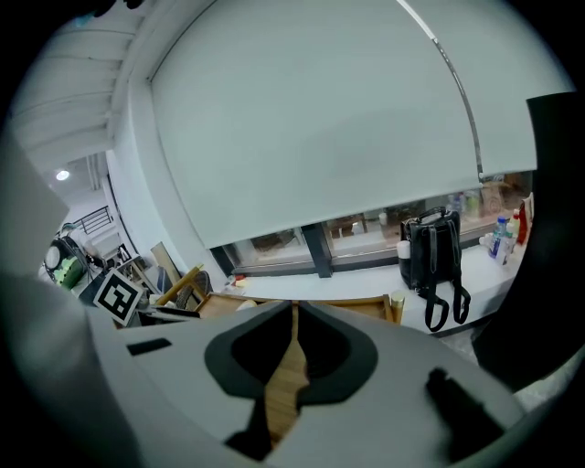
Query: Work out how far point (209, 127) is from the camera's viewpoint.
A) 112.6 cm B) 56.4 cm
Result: B)
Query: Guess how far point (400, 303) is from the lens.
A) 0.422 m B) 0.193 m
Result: B)
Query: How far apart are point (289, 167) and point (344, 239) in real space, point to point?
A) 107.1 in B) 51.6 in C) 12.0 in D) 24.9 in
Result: D)
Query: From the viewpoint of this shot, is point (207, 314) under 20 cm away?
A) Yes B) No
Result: B)
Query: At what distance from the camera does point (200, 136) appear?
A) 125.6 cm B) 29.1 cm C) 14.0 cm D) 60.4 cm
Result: D)
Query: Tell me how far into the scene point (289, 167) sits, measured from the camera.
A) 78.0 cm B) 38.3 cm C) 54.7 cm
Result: C)
